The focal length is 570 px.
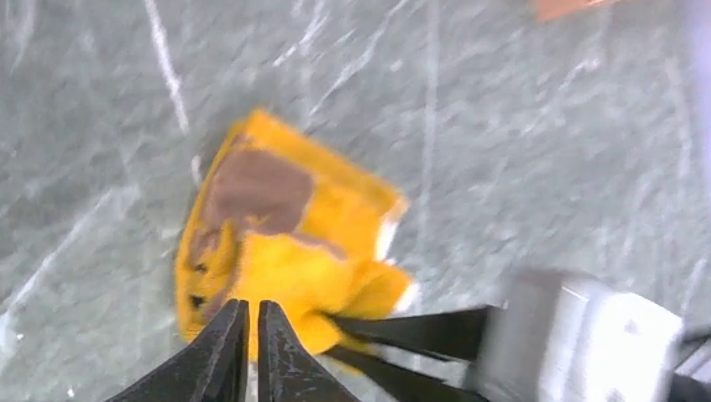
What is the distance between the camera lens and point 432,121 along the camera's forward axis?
1.341 feet

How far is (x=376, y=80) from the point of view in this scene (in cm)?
37.8

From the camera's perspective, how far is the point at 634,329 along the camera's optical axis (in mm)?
162

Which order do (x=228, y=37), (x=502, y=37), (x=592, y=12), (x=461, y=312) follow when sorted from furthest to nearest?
(x=592, y=12)
(x=502, y=37)
(x=228, y=37)
(x=461, y=312)

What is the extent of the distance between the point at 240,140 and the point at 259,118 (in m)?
0.017

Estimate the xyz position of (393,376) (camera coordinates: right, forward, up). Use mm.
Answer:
(17, 255, -79)

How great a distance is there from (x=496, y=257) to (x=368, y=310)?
18.2cm

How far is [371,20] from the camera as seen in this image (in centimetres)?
37.8

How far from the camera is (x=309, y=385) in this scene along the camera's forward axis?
0.086m

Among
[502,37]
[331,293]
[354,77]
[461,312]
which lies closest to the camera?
[461,312]

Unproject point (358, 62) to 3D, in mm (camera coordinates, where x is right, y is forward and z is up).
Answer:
(0, 368, 87)

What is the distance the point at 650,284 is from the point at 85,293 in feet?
1.765

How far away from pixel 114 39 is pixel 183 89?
4.1 centimetres

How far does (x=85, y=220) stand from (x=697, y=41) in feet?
2.256

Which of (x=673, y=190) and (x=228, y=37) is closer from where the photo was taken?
(x=228, y=37)

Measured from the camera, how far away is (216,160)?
0.296 m

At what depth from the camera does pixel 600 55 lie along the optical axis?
554 millimetres

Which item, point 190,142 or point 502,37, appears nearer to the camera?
point 190,142

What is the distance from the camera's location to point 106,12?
0.267 meters

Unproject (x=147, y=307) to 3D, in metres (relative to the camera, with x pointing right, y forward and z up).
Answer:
(-0.103, 0.268, -0.052)

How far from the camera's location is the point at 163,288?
0.898 feet

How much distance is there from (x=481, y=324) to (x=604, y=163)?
1.243 ft

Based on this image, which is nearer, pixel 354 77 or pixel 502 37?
pixel 354 77
